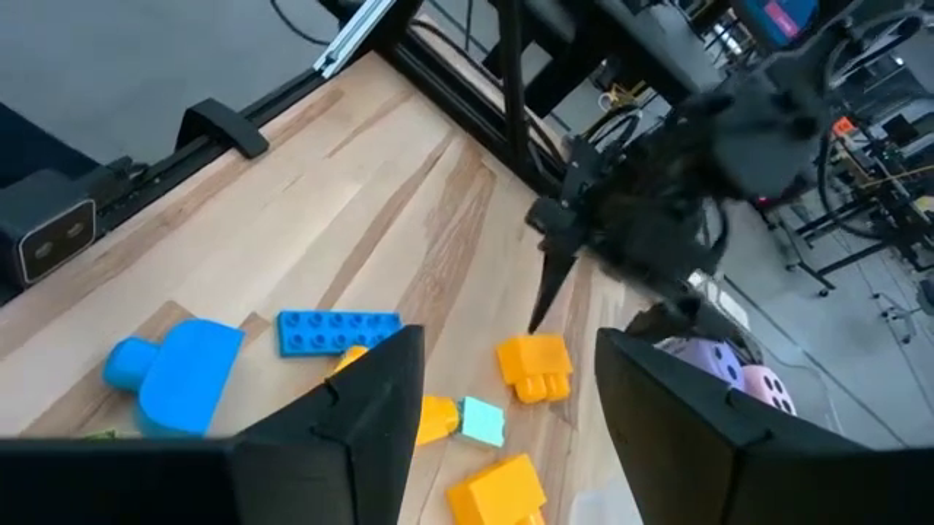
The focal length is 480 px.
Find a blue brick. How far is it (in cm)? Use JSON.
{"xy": [318, 333], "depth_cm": 33.8}
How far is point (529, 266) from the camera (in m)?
0.549
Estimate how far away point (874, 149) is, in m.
4.279
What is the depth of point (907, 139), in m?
4.114
